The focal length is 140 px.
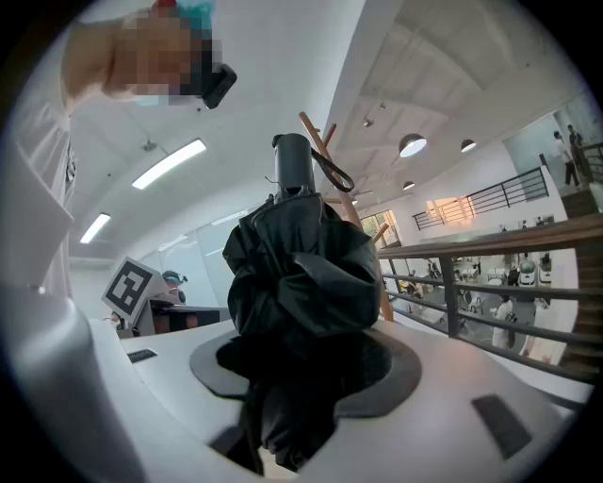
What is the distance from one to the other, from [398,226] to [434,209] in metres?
1.75

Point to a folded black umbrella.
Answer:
(302,282)

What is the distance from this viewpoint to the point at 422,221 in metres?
5.32

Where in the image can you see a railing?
[499, 240]

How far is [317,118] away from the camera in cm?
112.9

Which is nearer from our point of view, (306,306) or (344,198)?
(306,306)

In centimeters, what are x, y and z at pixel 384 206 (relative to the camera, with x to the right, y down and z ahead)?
(349.4, -155.6, 560.5)

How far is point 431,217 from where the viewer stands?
4876 mm

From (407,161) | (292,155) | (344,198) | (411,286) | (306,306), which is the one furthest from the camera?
(411,286)

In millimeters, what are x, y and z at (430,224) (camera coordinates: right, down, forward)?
(5519, -786, 5023)

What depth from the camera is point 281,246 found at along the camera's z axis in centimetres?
7.7

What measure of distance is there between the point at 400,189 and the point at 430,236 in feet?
8.68

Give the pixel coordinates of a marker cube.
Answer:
[129, 284]

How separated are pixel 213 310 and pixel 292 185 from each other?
0.15 metres

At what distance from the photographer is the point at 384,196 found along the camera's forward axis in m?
5.08

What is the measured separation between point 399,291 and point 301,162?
7564 mm

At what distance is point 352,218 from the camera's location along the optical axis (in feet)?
1.52

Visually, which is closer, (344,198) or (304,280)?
(304,280)

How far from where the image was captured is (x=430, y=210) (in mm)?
4813

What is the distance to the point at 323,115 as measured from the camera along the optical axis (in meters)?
1.00

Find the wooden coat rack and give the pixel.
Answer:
(384, 301)
